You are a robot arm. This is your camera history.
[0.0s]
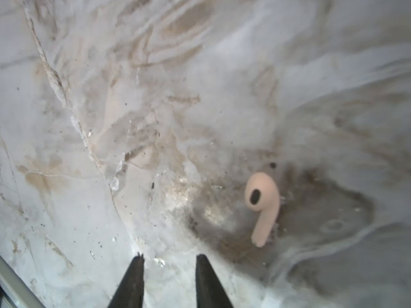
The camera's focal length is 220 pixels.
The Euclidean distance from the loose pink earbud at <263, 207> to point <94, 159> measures 0.11 meters.
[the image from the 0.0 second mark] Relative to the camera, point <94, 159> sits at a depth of 0.13 meters.
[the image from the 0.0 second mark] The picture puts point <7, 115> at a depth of 0.16 meters.
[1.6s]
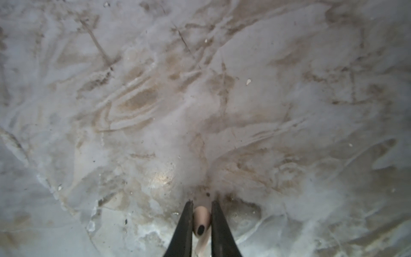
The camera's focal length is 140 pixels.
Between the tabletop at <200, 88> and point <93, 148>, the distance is 0.09 meters.
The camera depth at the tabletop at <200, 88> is 0.10 meters.
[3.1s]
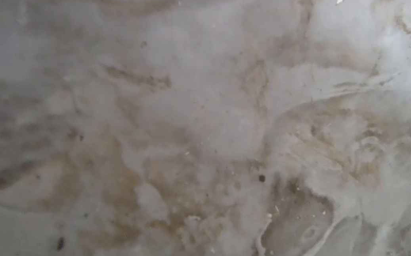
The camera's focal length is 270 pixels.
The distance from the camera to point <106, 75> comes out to 0.08 meters.
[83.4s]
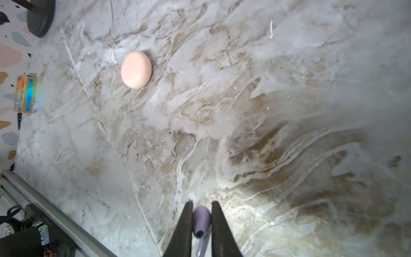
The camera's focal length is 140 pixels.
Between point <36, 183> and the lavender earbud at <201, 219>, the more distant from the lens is point <36, 183>.
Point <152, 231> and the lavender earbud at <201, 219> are 0.15 meters apart.
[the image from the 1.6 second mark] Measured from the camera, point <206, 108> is 0.10 meters away.
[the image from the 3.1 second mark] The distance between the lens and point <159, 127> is 0.09 meters.
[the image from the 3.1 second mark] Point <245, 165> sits 0.10 meters from the camera.
